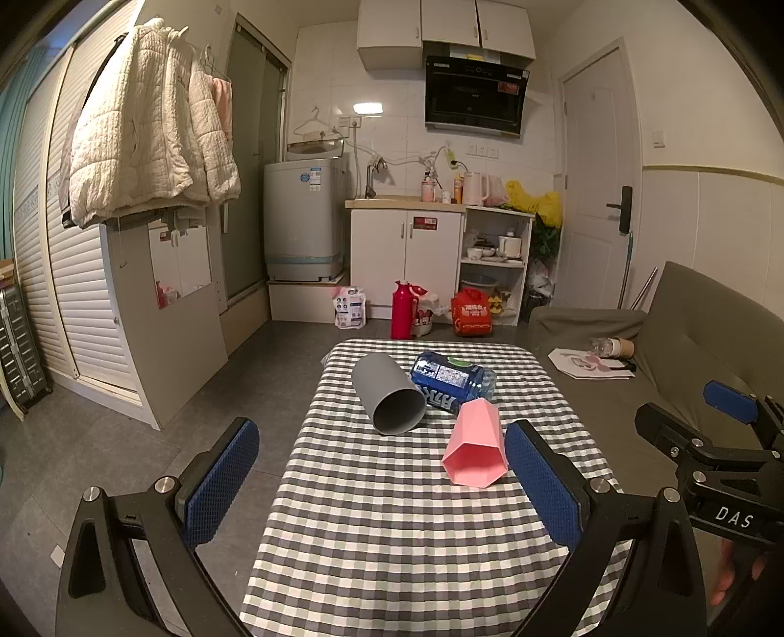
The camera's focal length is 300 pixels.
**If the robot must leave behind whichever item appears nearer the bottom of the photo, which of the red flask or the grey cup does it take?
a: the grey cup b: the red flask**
b: the red flask

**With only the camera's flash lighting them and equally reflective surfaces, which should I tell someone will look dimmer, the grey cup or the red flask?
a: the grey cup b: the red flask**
b: the red flask

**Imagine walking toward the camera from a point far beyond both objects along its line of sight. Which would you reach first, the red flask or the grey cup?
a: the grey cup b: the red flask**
b: the red flask

